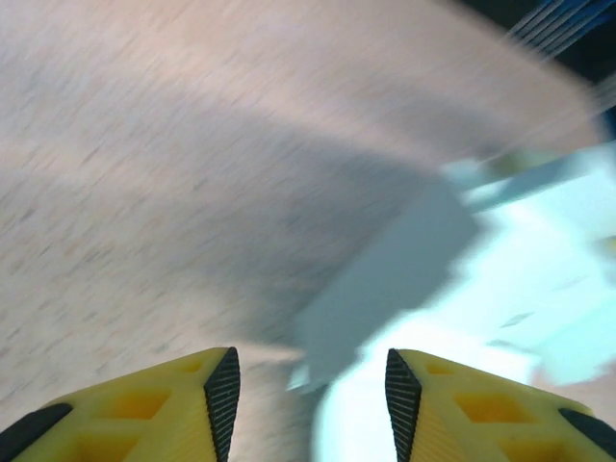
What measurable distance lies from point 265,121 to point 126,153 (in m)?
0.110

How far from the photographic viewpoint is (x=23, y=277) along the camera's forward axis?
0.182 meters

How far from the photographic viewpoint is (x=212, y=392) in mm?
71

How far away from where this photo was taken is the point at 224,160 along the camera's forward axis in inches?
10.45

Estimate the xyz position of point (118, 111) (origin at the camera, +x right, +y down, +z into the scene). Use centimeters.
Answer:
(-12.2, -7.7, 24.1)

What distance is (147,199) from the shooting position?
0.227 m

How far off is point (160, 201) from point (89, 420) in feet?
0.615

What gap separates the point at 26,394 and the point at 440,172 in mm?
369

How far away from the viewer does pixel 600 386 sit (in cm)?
37.4

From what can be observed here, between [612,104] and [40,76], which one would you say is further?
[612,104]

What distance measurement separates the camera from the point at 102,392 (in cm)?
6.6

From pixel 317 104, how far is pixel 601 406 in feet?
1.309

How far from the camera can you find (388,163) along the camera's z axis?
35.2 centimetres

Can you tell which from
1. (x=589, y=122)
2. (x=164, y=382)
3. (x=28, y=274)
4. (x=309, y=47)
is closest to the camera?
(x=164, y=382)

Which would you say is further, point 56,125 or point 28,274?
point 56,125

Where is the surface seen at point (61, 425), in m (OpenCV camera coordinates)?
(-0.038, 0.030, 0.057)

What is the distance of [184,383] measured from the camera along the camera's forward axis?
0.230 feet
